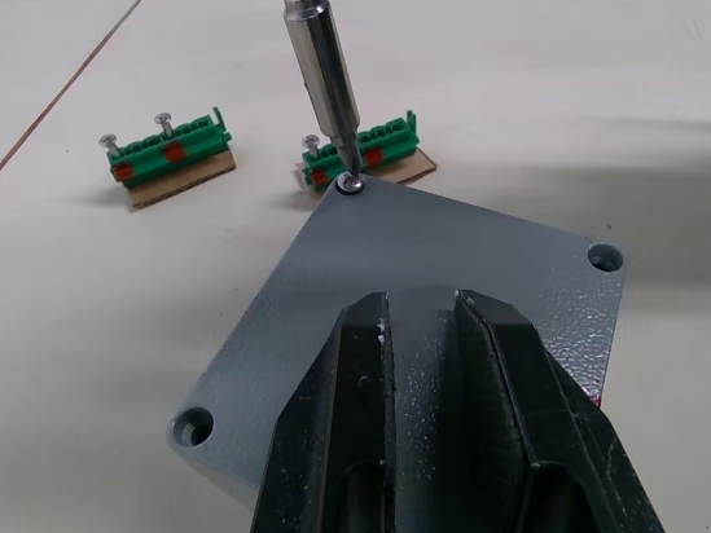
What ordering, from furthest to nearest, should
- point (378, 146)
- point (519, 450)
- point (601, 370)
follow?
point (378, 146), point (601, 370), point (519, 450)

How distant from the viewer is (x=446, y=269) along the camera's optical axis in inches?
4.35

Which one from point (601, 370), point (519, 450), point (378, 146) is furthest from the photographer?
point (378, 146)

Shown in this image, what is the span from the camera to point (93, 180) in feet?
0.743

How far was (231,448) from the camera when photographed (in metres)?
0.093

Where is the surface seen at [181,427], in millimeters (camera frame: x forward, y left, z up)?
(97, 32, -30)

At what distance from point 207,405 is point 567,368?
0.068 metres

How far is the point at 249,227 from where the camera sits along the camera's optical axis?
0.203 m

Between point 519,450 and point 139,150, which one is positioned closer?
point 519,450

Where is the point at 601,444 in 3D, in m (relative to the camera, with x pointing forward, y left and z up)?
(0.062, -0.031, -0.022)

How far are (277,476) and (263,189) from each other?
167 mm

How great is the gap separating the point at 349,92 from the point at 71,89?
21.9 centimetres

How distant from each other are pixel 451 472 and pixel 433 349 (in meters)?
0.024

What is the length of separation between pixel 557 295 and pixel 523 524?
5.5 cm

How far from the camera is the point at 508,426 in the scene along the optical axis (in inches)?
2.49

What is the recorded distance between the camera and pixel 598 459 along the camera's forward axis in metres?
0.060

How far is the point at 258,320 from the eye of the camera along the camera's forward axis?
0.108 meters

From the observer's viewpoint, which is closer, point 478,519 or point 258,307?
point 478,519

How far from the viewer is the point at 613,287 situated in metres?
0.106

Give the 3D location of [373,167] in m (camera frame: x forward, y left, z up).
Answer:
(0.208, -0.008, 0.040)

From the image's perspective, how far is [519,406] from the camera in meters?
0.064

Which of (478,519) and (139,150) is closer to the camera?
(478,519)
